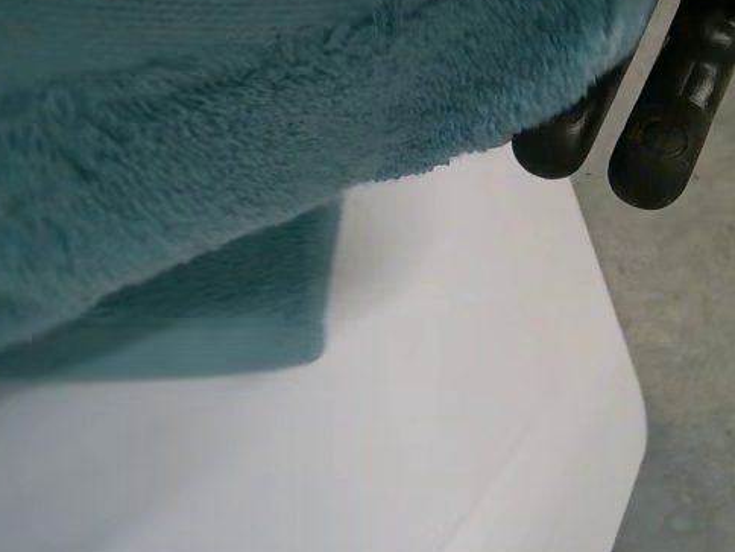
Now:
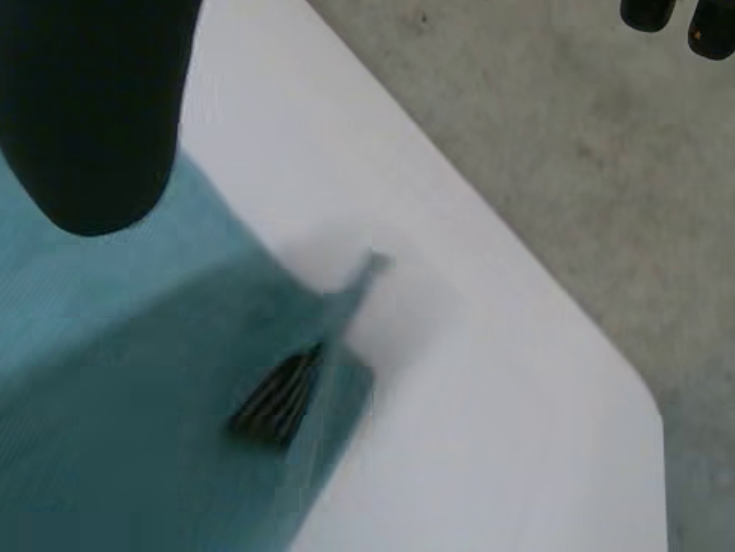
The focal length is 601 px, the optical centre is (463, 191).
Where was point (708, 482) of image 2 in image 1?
[662, 520]
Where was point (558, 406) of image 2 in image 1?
[558, 389]
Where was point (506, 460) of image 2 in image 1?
[493, 418]
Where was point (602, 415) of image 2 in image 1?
[594, 416]
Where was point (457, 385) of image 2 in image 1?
[476, 328]
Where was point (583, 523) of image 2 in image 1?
[540, 508]
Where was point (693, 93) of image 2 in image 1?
out of view
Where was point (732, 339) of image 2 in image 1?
out of view
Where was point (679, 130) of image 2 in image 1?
out of view
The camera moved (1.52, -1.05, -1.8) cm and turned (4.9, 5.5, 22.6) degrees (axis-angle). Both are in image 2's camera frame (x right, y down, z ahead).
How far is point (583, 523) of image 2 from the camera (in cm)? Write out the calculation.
Same point in image 1: (540, 508)
Lens distortion: small
Corrected for the turn = (540, 508) rotated by (-4.9, -5.5, -22.6) degrees = (615, 524)
Disparity in x = 615 − 583 = 32 px
Pixels from centre = 615 − 463 = 152 px
Depth = (focal length × move right − pixels from centre × move ahead) ÷ disparity = (601 × 1.52 − 152 × (-1.8)) ÷ 32 = (913.52 − (-273.6)) ÷ 32 = 1187.12 ÷ 32 = 37.1 cm
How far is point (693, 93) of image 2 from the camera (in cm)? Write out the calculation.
Same point in image 1: out of view, so can't triangulate
Estimated depth ≈ 53.0 cm
